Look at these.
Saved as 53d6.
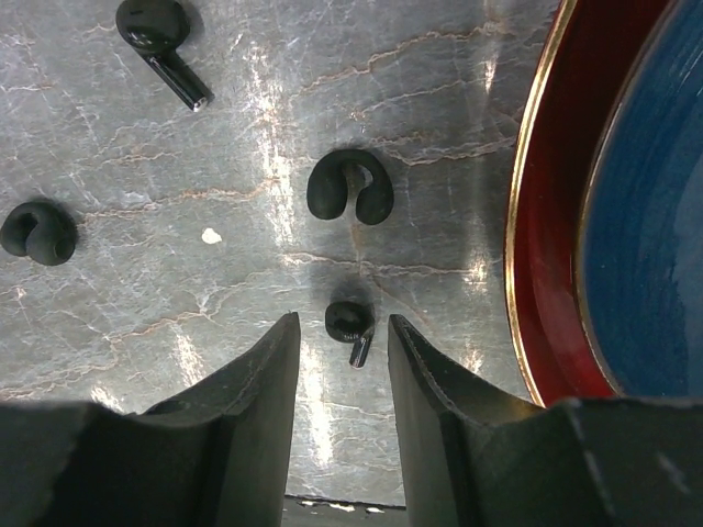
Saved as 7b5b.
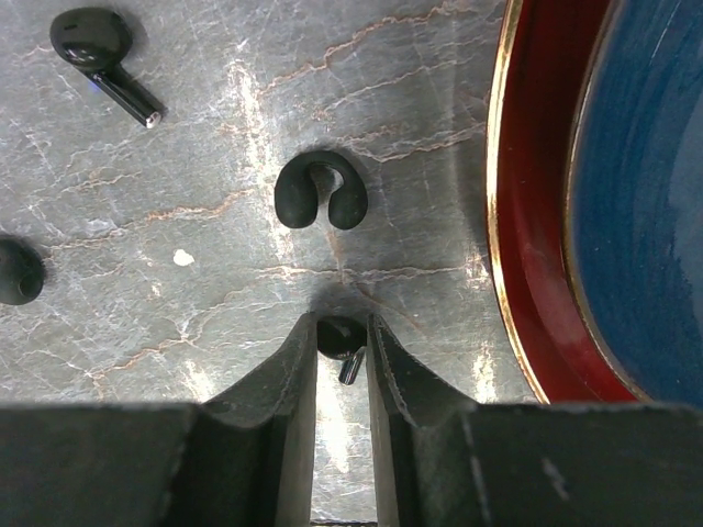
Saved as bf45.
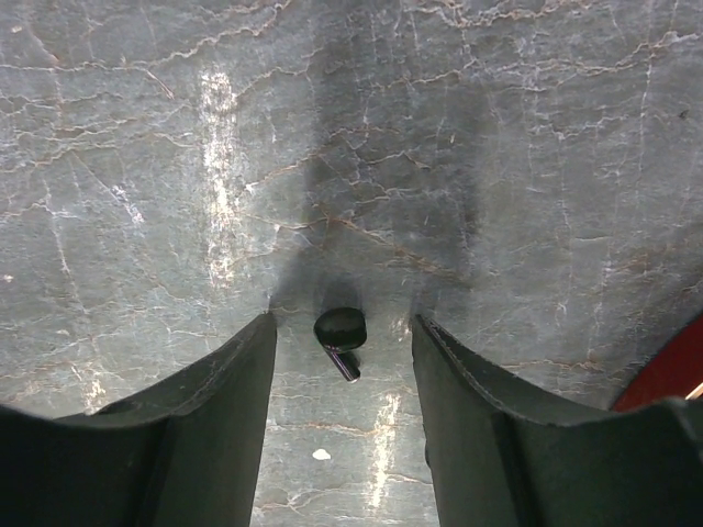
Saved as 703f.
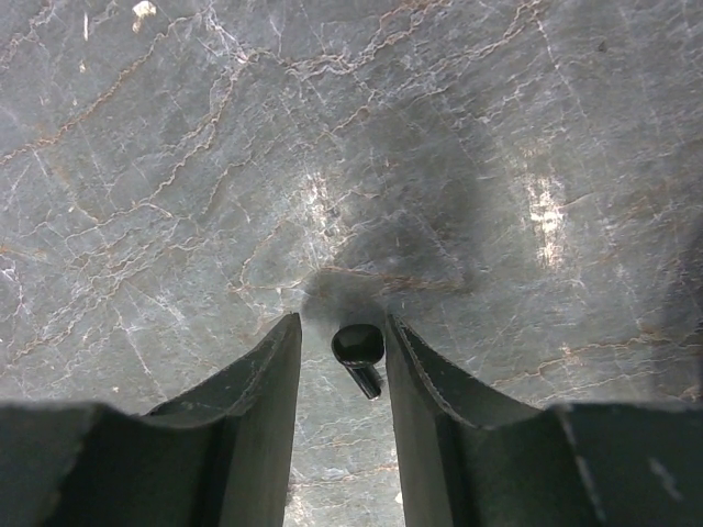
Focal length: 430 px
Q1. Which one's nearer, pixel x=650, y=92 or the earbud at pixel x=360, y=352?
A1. Pixel x=650, y=92

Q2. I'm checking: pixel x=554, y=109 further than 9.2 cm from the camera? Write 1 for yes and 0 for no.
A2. 1

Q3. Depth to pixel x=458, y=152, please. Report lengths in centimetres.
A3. 12.9 cm

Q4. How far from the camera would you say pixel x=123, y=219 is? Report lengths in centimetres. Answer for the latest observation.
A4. 16.4 cm

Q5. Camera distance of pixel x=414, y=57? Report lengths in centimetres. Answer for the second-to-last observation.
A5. 11.7 cm

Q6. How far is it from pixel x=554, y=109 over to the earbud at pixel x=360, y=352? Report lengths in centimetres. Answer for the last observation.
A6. 9.7 cm

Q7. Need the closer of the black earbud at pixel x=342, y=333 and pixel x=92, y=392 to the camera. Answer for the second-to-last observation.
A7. The black earbud at pixel x=342, y=333

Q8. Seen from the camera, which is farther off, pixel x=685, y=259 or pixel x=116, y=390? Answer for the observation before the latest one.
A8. Pixel x=116, y=390

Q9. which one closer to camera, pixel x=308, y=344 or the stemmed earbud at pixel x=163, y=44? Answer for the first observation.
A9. The stemmed earbud at pixel x=163, y=44

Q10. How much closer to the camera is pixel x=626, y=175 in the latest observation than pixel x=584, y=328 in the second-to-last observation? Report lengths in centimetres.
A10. 2.9 cm

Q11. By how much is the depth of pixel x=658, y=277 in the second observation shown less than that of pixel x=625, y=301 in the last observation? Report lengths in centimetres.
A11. 2.0 cm

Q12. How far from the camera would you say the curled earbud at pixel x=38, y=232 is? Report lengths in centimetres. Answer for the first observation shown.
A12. 15.3 cm

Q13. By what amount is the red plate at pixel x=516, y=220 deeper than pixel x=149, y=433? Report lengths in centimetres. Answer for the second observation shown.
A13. 8.6 cm

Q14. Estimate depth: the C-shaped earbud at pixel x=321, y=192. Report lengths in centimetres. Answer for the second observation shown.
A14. 12.9 cm

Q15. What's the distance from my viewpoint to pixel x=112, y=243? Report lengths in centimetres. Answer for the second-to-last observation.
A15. 14.4 cm

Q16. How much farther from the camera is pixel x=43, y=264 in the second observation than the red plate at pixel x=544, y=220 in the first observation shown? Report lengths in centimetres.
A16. 2.6 cm

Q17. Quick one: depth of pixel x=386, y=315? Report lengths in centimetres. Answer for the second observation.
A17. 15.0 cm

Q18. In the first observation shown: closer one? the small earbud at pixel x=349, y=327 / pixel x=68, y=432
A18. Pixel x=68, y=432

